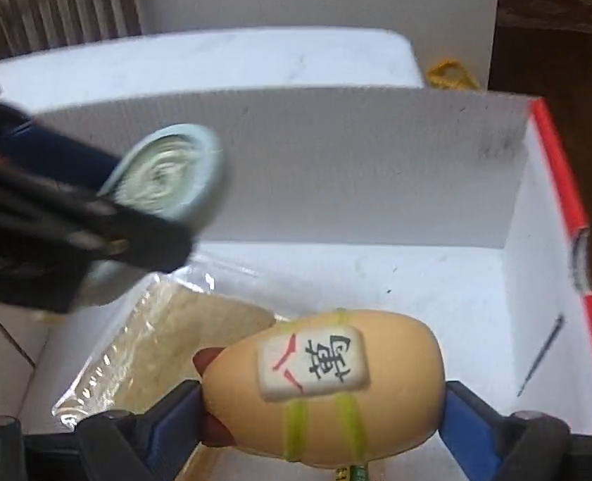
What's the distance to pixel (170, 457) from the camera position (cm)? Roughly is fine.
11
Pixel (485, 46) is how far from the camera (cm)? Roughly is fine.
123
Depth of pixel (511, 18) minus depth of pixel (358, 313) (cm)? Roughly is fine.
199
